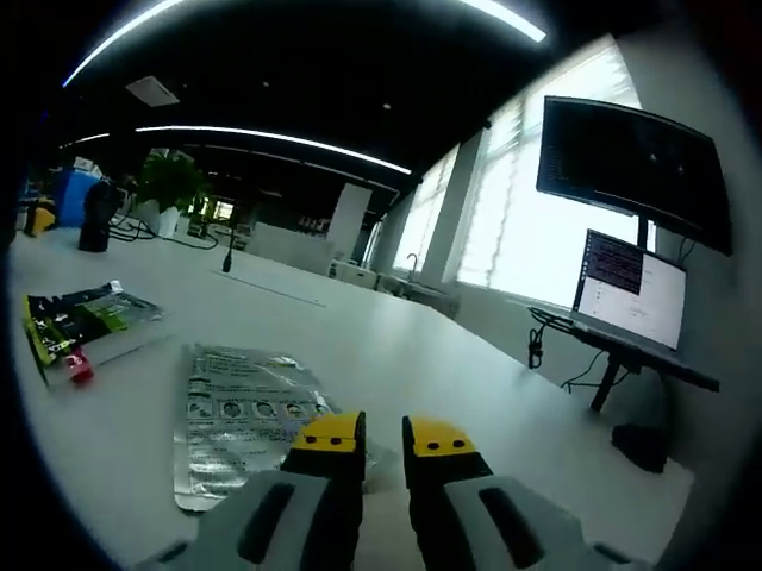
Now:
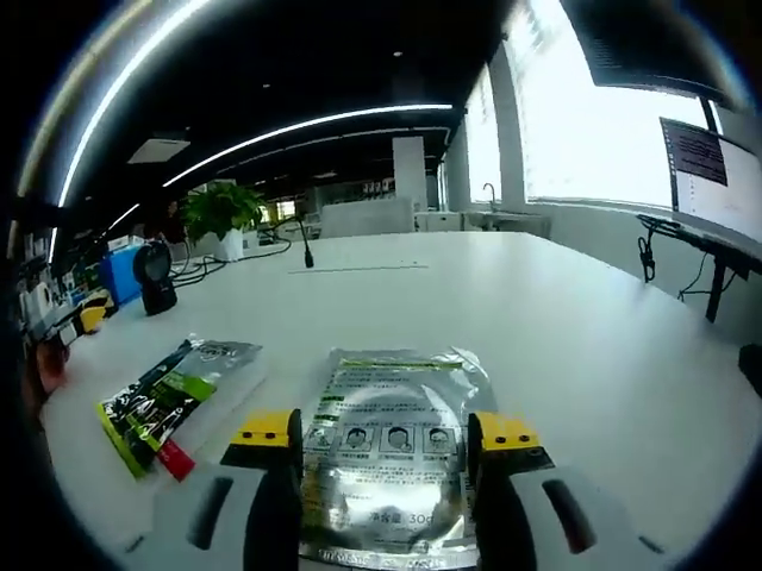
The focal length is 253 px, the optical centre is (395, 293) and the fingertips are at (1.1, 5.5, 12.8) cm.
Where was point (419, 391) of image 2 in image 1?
[266, 381]
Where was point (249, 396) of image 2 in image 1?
[153, 343]
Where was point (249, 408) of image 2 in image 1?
[148, 353]
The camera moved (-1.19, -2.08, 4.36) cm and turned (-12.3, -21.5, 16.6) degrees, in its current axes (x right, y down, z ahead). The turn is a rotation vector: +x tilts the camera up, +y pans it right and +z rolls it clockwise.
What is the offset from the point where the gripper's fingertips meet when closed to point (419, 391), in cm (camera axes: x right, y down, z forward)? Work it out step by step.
Same point in image 1: (266, 381)
Lens distortion: too large to triangulate
Depth by eye ≈ 14.7 cm
Right of the camera ≈ 1.5 cm
Down from the camera ≈ 6.1 cm
From the fingertips = (right, down, depth) − fingertips = (1.5, 6.1, 14.7) − (1.1, 5.5, 12.8) = (0.4, 0.6, 1.9) cm
Between the fingers? no
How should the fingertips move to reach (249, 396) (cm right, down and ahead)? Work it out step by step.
Same point in image 1: (153, 343)
Lens distortion: too large to triangulate
Depth by eye ≈ 14.8 cm
Right of the camera ≈ -10.5 cm
Down from the camera ≈ 7.4 cm
From the fingertips = (right, down, depth) − fingertips = (-10.5, 7.4, 14.8) − (1.1, 5.5, 12.8) = (-11.6, 1.9, 2.0) cm
Between the fingers? no
